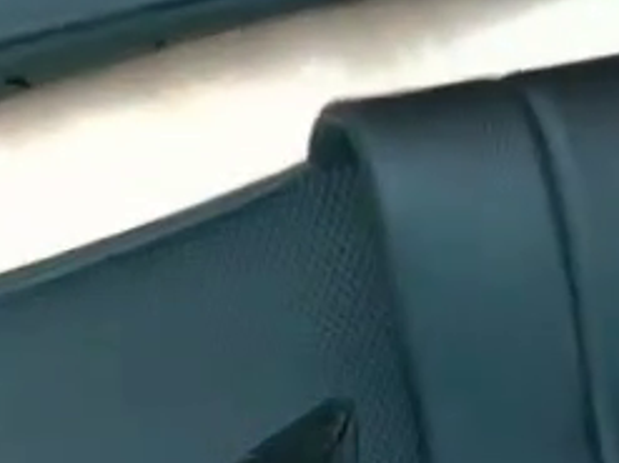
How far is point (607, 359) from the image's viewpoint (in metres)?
0.11

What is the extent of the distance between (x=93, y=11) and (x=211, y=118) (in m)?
0.03

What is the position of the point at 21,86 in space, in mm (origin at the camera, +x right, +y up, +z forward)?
(-52, 26, 163)

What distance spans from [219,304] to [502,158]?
0.06 metres

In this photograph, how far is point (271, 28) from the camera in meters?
0.16

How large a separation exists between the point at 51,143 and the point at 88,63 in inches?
0.79

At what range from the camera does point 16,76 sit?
0.518ft

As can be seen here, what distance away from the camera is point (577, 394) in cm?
11.0

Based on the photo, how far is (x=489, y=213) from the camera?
0.11 meters

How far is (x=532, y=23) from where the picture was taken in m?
0.16

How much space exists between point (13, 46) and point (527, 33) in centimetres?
9.4

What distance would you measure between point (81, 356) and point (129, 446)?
19 millimetres

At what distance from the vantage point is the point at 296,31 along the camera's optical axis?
16.3 cm

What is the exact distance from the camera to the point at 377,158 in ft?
0.37

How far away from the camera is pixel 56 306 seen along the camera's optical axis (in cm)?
15.4

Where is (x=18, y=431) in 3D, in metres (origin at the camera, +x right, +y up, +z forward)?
(-0.052, -0.037, 0.156)

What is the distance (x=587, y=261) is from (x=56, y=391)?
0.325 ft

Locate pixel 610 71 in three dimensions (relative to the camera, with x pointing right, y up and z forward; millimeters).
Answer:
(44, 24, 115)

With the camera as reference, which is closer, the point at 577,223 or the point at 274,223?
the point at 577,223
